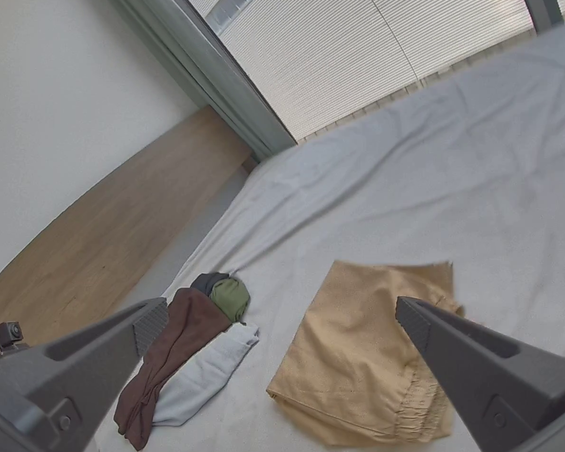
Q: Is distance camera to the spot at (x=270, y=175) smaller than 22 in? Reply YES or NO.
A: NO
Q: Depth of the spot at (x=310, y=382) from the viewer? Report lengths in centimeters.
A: 31.6 cm
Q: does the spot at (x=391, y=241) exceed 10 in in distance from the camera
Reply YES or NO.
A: YES
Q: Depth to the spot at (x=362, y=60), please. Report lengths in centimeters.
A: 91.7 cm
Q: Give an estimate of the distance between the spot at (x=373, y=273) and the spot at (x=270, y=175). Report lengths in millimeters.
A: 859 mm
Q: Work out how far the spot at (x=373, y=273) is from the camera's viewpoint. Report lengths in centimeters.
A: 37.8 cm
